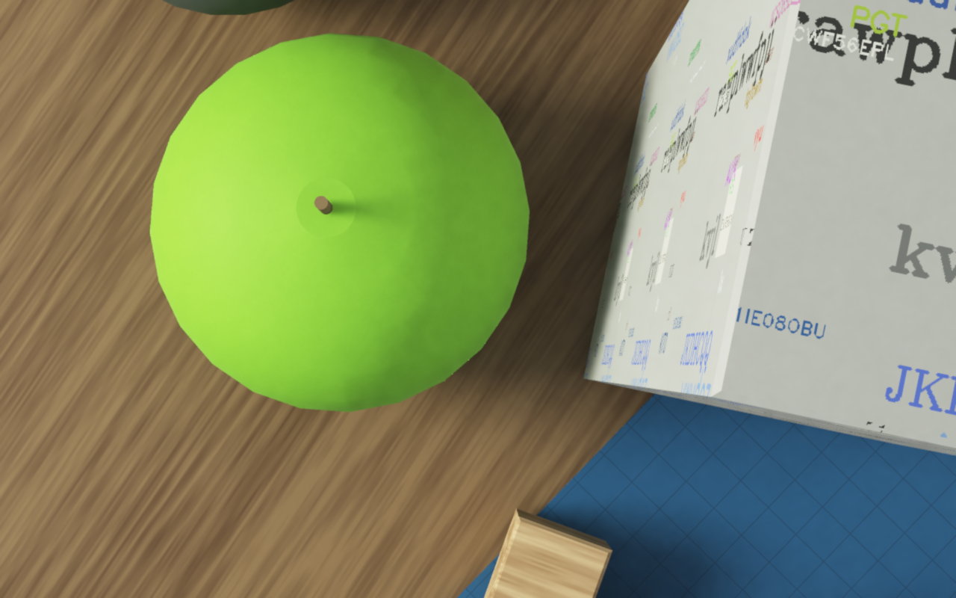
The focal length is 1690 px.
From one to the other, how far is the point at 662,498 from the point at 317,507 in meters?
0.078

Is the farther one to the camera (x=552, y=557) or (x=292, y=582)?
(x=292, y=582)

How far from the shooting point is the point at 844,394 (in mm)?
172

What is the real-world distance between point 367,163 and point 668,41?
68mm

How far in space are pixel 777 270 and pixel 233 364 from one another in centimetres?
18.1

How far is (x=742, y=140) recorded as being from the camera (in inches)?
7.51

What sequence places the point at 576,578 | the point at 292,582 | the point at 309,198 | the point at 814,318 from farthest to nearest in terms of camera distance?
the point at 292,582 > the point at 576,578 > the point at 309,198 > the point at 814,318

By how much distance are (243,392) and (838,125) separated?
235 millimetres

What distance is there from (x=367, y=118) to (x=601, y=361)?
67mm

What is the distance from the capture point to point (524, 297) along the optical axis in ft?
1.270

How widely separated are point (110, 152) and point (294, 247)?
0.091 m

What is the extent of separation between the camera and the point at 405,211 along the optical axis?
31.8 centimetres

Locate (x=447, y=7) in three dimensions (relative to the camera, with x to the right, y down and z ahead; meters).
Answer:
(-0.007, -0.067, 0.390)

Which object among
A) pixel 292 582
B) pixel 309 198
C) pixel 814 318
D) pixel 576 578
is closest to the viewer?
pixel 814 318

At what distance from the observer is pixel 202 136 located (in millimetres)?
327

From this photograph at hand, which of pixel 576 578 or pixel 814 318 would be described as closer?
pixel 814 318

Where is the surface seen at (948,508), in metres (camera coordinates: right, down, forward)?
(0.106, 0.047, 0.383)

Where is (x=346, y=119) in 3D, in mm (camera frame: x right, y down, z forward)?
(-25, -34, 319)

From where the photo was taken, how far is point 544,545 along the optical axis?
14.22 inches

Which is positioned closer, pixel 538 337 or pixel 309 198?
pixel 309 198

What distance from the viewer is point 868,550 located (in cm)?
38.2

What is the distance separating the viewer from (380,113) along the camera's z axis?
321 millimetres

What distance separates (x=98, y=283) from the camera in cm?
38.7
